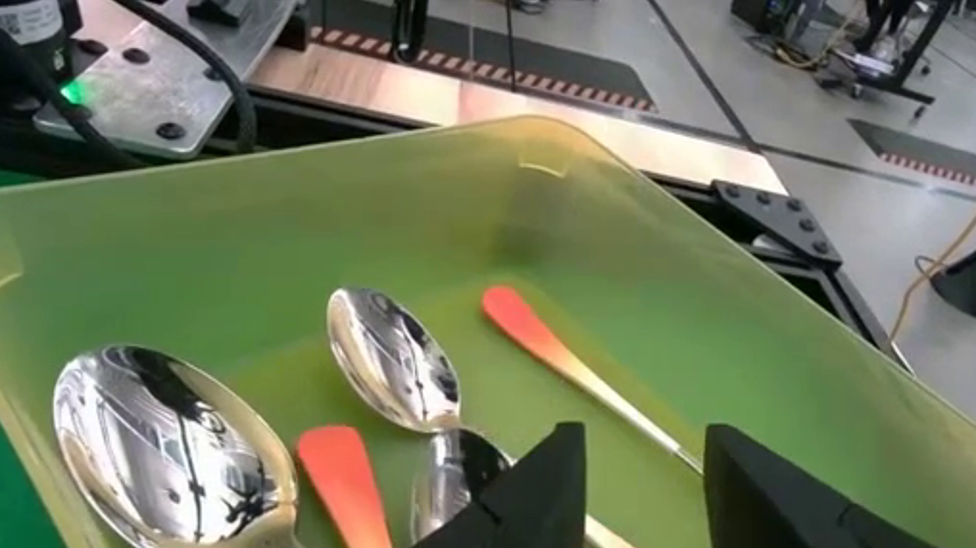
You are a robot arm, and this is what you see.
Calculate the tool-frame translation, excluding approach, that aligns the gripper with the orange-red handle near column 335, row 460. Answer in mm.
It's 79 mm left and 33 mm down.

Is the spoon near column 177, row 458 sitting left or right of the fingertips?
Left, no doubt.

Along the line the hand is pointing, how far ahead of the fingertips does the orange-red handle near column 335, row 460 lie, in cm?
Approximately 5.3 cm.

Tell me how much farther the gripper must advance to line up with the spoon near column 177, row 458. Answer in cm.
Roughly 2.5 cm ahead of the tips.

